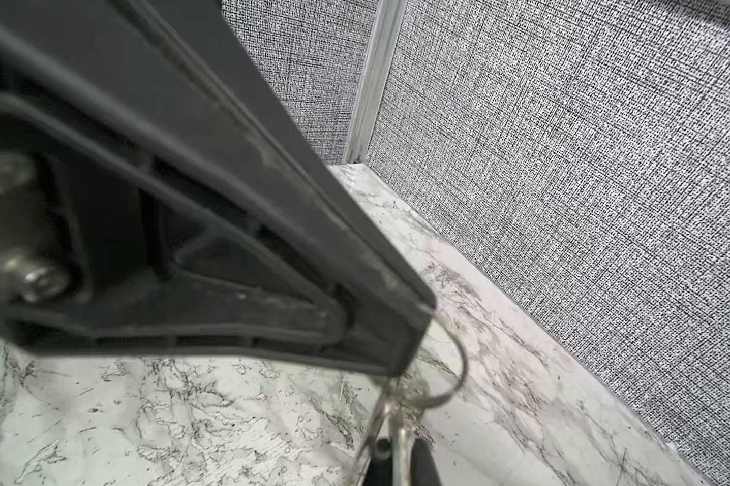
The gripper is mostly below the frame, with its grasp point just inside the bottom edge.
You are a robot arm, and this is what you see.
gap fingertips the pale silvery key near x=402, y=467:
1.5 centimeters
